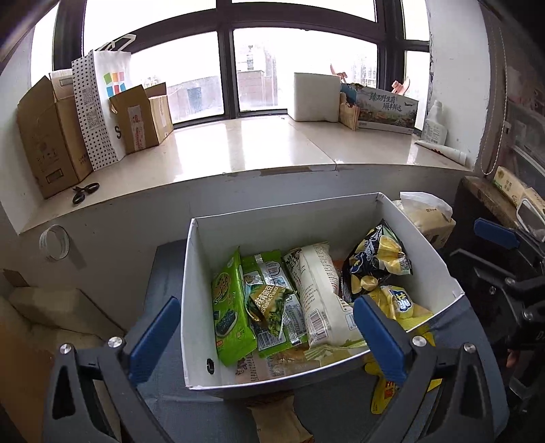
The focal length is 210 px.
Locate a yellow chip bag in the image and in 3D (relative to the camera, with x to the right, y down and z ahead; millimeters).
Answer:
[405, 303], at (170, 83, 210)

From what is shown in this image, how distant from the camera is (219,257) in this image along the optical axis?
0.309m

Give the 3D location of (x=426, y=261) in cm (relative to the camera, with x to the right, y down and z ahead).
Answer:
(20.4, 3.2, 21.2)

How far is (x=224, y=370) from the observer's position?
0.709 ft

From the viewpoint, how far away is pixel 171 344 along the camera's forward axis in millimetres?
249

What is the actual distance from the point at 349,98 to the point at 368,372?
2.403 ft

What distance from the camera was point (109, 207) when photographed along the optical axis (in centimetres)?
32.4

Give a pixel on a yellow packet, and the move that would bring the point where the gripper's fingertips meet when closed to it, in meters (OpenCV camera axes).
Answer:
[384,392], offset (0.140, 0.154, 0.040)

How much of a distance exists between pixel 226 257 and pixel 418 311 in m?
0.283

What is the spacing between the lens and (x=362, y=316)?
9.9cm

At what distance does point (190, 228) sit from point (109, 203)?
23.5 cm

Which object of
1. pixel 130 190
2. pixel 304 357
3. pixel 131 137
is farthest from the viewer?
pixel 131 137

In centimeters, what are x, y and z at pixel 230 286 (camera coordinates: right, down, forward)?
(-5.0, 6.5, 26.6)

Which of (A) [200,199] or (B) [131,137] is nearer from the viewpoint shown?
(A) [200,199]

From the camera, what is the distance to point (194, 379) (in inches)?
5.11

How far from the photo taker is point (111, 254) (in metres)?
0.396

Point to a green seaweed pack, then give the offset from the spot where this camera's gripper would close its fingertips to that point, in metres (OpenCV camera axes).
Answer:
(230, 313), offset (-0.046, 0.059, 0.110)

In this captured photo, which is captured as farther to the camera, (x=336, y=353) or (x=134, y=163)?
(x=134, y=163)

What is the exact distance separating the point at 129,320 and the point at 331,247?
0.731 metres

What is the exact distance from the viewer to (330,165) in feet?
1.176

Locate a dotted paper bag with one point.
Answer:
(98, 109)

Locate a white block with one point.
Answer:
(316,96)

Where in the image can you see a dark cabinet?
(483, 204)
